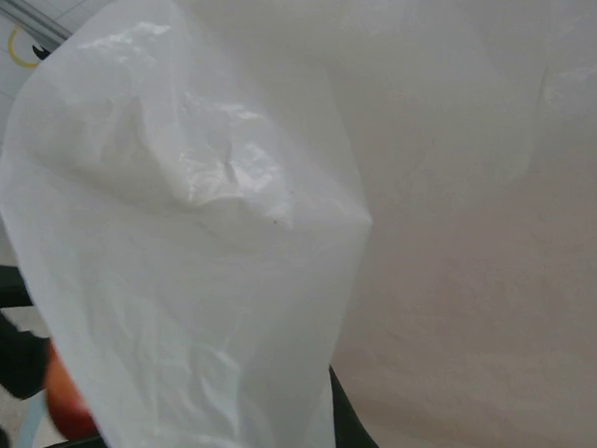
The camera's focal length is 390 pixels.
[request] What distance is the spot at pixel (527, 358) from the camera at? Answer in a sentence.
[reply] The camera depth at the spot at pixel (527, 358) is 7.2 inches.
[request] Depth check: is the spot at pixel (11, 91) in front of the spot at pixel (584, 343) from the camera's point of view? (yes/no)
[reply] No
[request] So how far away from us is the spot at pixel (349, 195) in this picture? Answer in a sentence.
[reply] The camera is separated from the spot at pixel (349, 195) by 10.1 inches.
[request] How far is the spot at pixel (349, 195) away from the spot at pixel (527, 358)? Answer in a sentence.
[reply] The 3D distance between the spot at pixel (349, 195) and the spot at pixel (527, 358) comes to 5.3 inches.
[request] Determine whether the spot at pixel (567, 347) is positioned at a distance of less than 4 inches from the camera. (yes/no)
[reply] No
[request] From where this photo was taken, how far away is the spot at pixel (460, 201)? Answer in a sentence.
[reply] The distance from the camera to the spot at pixel (460, 201) is 8.8 inches.
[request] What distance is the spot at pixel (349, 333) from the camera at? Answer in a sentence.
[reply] From the lens, the spot at pixel (349, 333) is about 9.3 inches away.
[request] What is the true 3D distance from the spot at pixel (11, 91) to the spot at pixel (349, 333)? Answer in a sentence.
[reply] The segment joining the spot at pixel (11, 91) and the spot at pixel (349, 333) has a length of 31.6 inches.
